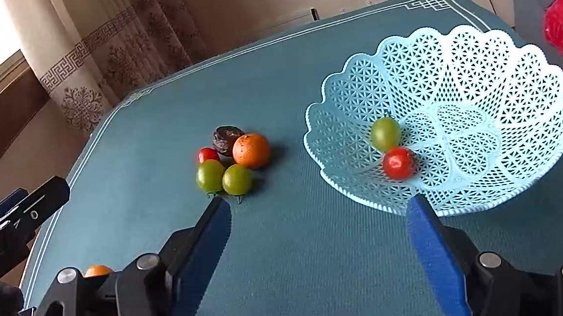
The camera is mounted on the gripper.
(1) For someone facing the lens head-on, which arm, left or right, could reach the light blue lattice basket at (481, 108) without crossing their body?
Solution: left
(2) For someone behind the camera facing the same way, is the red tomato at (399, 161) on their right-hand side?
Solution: yes
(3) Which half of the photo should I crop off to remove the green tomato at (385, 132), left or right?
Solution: right
